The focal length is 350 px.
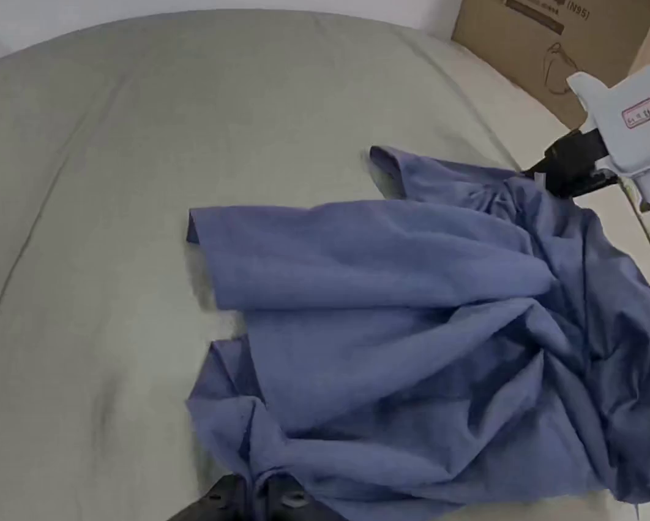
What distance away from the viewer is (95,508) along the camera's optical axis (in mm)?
110

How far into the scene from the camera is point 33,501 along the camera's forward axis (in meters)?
0.101

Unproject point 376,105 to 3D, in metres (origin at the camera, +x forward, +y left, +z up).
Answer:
(0.402, -0.066, 0.187)

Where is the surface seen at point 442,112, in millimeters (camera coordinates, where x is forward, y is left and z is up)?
(442, -163, 203)

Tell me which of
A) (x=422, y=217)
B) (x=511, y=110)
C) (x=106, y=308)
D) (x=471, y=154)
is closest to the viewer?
(x=106, y=308)

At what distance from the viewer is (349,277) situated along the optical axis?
8.20 inches

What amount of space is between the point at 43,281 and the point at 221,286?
0.120 meters

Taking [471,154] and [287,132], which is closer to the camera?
[287,132]

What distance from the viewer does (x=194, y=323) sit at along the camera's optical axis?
0.181 m

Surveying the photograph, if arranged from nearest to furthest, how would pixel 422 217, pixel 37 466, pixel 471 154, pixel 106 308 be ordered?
1. pixel 37 466
2. pixel 106 308
3. pixel 422 217
4. pixel 471 154

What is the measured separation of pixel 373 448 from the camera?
15.3 centimetres

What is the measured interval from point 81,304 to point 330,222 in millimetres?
167

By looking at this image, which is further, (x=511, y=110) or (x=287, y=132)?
(x=511, y=110)

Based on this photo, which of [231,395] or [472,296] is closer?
[231,395]

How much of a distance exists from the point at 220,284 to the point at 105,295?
0.233 ft

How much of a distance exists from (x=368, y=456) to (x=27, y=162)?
1.223ft

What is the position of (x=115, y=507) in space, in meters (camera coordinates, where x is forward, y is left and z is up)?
(0.114, 0.097, -0.114)

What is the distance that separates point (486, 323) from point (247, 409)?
0.151 metres

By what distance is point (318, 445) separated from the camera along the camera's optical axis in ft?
0.486

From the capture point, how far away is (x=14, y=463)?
0.358 feet

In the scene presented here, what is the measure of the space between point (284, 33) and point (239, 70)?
10.09 inches

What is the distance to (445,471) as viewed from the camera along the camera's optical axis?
15.1 cm

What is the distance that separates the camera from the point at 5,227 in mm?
191
